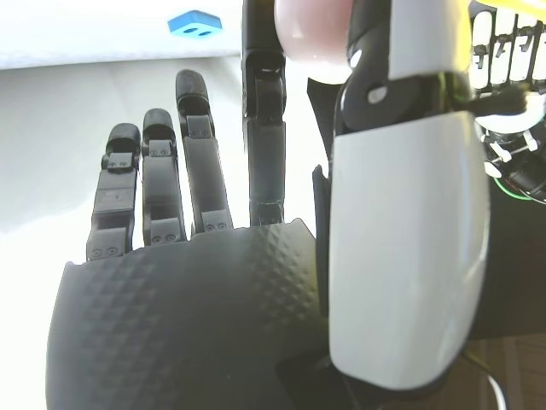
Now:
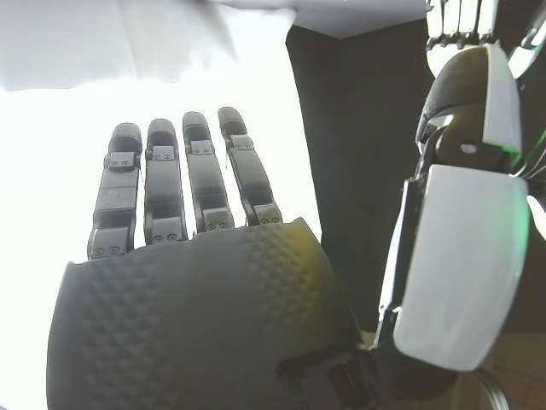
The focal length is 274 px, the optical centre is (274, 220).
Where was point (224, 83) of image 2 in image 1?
[229, 146]
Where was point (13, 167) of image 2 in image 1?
[12, 321]
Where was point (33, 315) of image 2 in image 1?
out of view
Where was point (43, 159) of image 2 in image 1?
[44, 299]
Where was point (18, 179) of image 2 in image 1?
[21, 332]
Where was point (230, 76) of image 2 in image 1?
[234, 136]
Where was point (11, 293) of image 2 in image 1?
out of view
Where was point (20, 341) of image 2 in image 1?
out of view
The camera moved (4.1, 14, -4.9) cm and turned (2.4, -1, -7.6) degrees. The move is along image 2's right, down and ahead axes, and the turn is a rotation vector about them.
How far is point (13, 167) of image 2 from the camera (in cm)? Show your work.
In image 1: (12, 321)
Lens distortion: too large to triangulate
Depth by eye ≈ 30.8 cm
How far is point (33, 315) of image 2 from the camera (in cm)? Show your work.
In image 1: out of view, so can't triangulate
Depth by eye ≈ 33.1 cm
